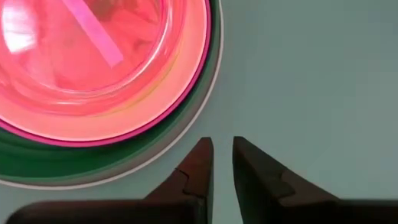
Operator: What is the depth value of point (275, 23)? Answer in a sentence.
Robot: The distance from the camera to point (275, 23) is 0.252 metres.
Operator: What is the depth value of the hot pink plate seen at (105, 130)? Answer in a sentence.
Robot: The distance from the camera to the hot pink plate seen at (105, 130) is 0.190 metres.
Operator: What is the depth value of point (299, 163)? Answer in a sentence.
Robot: The distance from the camera to point (299, 163) is 0.248 metres.
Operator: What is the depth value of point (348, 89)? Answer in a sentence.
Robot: The distance from the camera to point (348, 89) is 0.264 metres.
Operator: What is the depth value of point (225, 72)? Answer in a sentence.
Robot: The distance from the camera to point (225, 72) is 0.240 metres.
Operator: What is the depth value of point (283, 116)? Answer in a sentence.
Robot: The distance from the camera to point (283, 116) is 0.248 metres.
